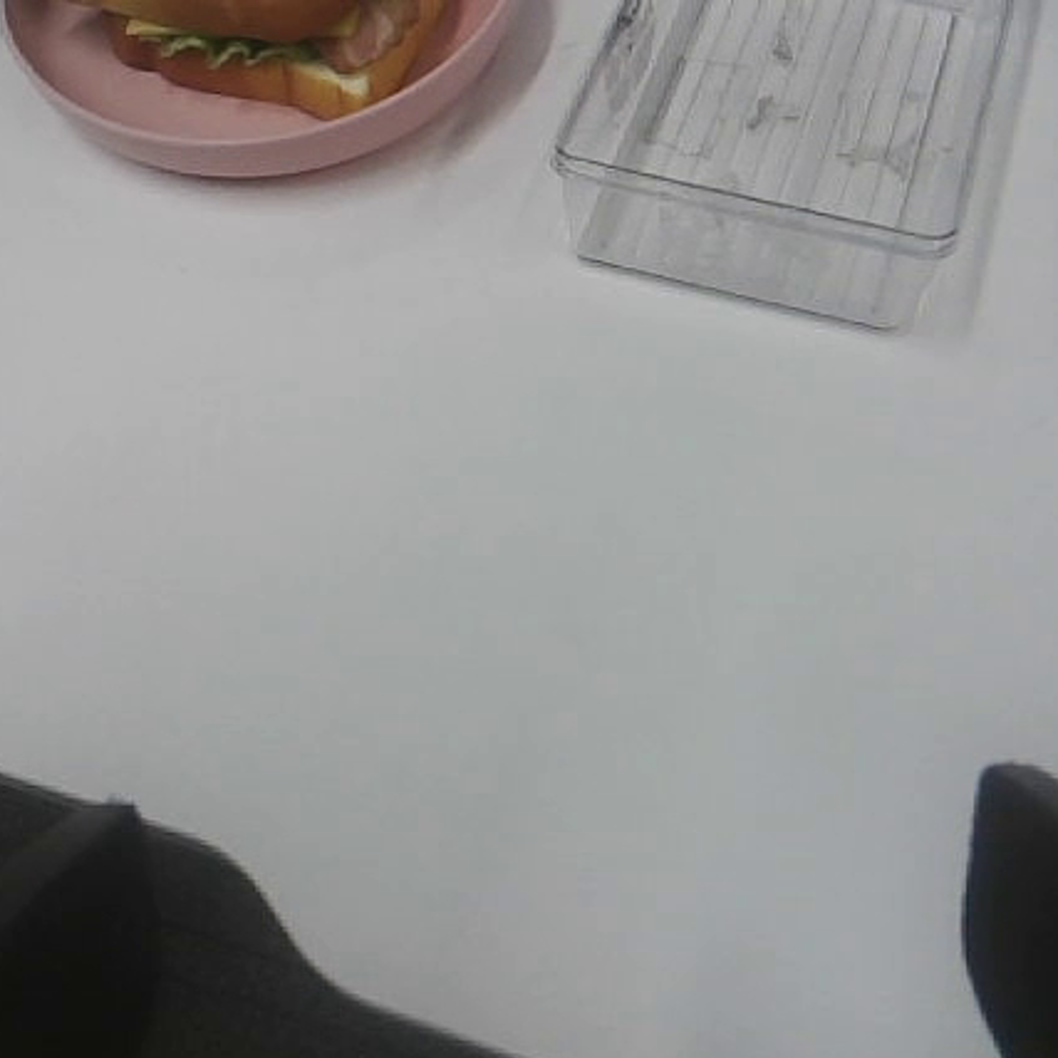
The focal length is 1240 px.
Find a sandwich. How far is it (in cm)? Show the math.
Pixel: (330, 60)
Endpoints: (122, 59), (415, 59)
Size in the image = 415 − 122 = 293 px
Real size ≈ 11.5 cm
Depth = focal length × real size ÷ size in the image = 1240 × 11.5 ÷ 293 = 48.7 cm
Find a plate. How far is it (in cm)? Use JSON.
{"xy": [167, 125], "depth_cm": 47.7}
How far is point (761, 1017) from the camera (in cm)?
32.0
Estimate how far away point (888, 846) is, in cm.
34.2
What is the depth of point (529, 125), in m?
0.483
